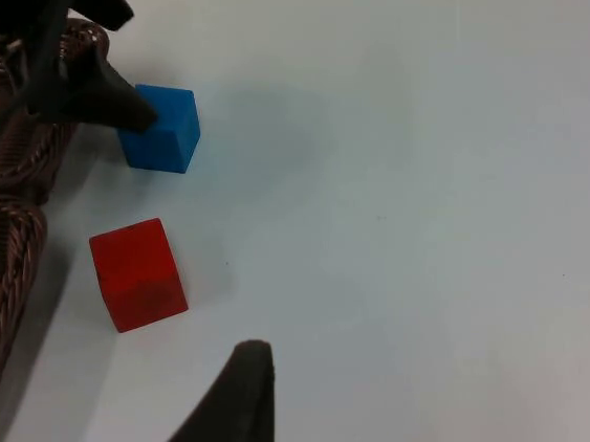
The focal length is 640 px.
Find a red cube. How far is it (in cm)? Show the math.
Position in the image: (138, 279)
Opposite edges: (123, 228), (151, 322)
Apparent size = sqrt((151 - 123)^2 + (322 - 228)^2) = 98 px
Physical size ≈ 6.5 cm
Distance from the camera = focal length * physical size / apparent size = 640 * 6.5 / 98 = 42.4 cm
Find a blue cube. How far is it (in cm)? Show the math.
Position in the image: (164, 149)
Opposite edges: (154, 169), (165, 87)
Apparent size = sqrt((165 - 154)^2 + (169 - 87)^2) = 83 px
Physical size ≈ 6.7 cm
Distance from the camera = focal length * physical size / apparent size = 640 * 6.7 / 83 = 51.7 cm
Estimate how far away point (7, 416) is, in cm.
39.4
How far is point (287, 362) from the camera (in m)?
0.41
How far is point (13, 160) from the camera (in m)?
0.51
